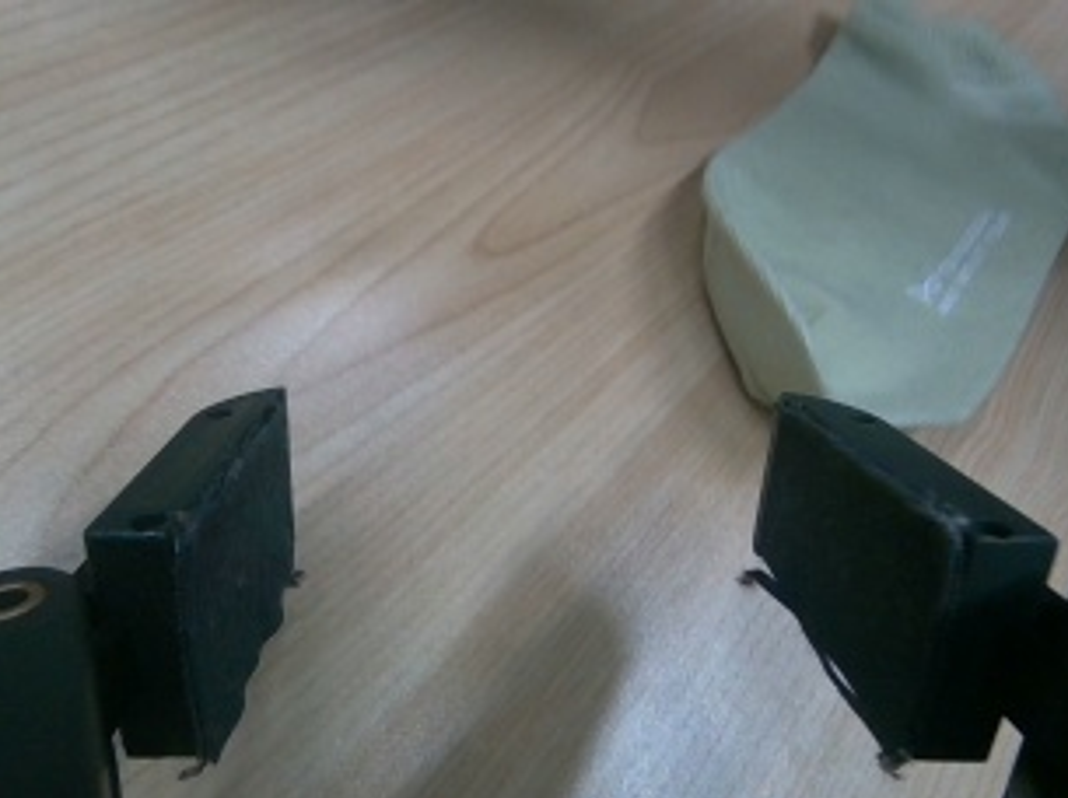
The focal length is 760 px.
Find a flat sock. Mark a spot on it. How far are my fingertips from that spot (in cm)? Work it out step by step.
Where the fingertips would meet: pixel (523, 471), depth ≈ 11.4 cm
Flat sock: pixel (908, 264), depth ≈ 17.6 cm
Ahead = object depth - fingertip depth = 17.6 - 11.4 = 6.2 cm
Right of the fingertips ≈ 9.5 cm
Down from the fingertips ≈ -4.4 cm
Straight-line distance = √(ahead² + right² + down²) = √(6.2² + 9.5² + (-4.4)²) = 12.2 cm
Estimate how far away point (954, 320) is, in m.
0.169
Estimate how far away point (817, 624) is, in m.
0.085
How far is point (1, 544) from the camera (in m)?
0.100
